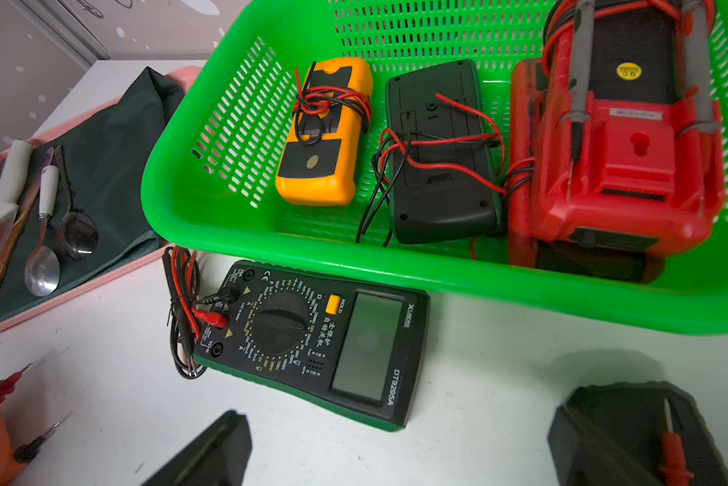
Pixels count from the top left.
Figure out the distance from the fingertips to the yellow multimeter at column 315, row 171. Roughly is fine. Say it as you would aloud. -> two hundred eleven millimetres
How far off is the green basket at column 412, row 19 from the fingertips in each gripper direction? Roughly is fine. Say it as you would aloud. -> right by twelve millimetres, up by one hundred thirty-two millimetres, forward by two hundred eighty-three millimetres
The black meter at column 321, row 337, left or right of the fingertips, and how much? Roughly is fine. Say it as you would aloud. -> left by fifty-three millimetres
